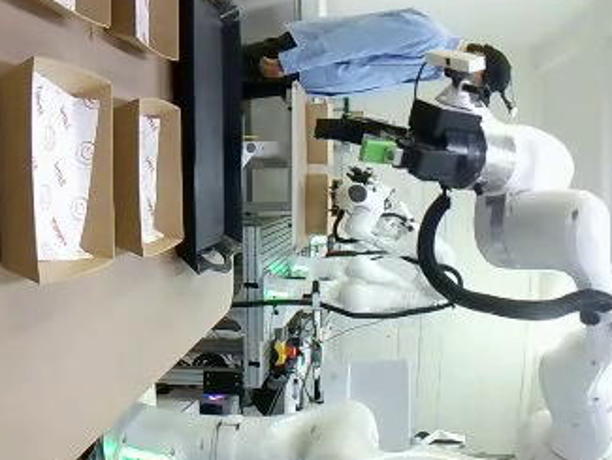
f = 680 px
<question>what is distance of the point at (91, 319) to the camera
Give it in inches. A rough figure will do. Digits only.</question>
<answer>22</answer>
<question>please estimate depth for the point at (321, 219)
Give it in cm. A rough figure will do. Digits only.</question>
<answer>270</answer>
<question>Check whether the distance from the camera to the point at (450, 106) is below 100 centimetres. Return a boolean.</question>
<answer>true</answer>
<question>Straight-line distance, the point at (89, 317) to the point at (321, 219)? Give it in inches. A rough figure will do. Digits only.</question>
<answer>85</answer>
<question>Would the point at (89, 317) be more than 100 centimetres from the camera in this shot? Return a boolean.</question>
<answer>false</answer>
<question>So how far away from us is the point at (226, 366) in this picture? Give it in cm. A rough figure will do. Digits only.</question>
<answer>263</answer>
